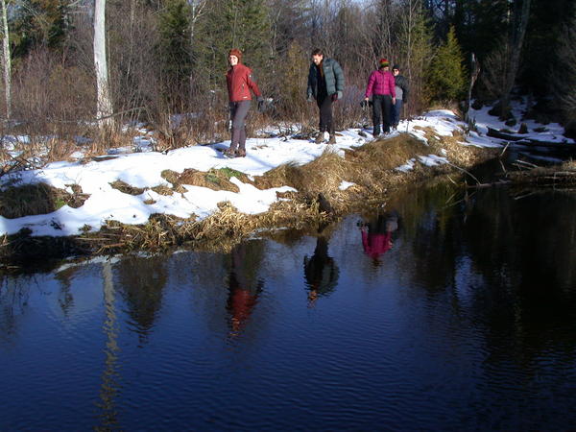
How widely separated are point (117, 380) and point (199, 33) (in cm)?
2349

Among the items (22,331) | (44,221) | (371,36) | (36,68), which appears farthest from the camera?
(371,36)

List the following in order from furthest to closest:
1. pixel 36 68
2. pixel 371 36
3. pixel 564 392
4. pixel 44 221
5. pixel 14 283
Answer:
pixel 371 36 > pixel 36 68 > pixel 44 221 > pixel 14 283 > pixel 564 392

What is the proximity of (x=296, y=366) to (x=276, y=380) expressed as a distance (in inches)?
11.0

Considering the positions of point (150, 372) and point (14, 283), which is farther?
point (14, 283)

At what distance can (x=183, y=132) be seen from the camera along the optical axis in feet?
45.0

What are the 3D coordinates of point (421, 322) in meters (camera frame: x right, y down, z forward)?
(1.32, 1.05, 6.18)

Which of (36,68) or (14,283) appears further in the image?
(36,68)

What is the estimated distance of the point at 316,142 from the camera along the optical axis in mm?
13859

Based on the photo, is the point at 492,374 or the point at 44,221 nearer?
the point at 492,374

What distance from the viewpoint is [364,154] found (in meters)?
14.0

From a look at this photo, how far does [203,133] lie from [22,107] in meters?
3.76

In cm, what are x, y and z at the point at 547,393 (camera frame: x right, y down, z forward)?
(198, 135, 477)

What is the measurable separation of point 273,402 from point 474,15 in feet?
140

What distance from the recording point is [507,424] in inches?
172

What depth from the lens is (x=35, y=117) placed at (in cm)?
1201

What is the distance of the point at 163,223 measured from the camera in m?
9.35

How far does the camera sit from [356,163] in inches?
532

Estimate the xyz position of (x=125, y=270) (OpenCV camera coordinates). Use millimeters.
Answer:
(-2074, 691, 7973)

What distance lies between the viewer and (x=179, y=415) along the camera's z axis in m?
4.57

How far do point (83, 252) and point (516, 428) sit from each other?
6349 mm

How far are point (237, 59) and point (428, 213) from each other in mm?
4440

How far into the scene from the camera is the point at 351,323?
618cm
